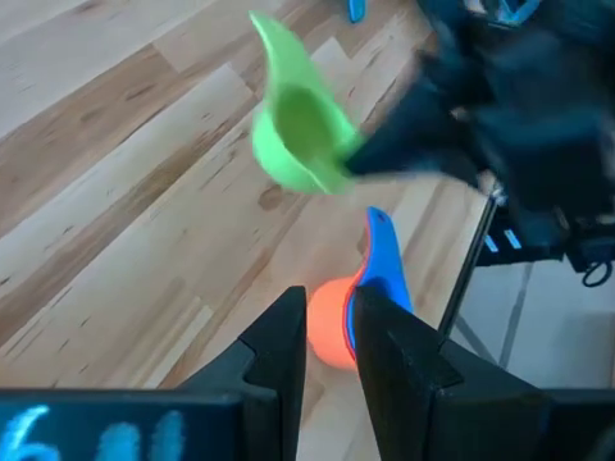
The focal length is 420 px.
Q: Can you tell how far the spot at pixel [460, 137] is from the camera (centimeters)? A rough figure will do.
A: 22 centimeters
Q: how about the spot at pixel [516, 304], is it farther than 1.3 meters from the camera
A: yes
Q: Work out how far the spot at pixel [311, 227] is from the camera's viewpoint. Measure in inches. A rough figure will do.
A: 15 inches
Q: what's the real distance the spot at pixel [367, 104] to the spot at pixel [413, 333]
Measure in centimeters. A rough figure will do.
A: 43 centimeters
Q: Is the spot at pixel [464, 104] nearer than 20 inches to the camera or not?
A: yes
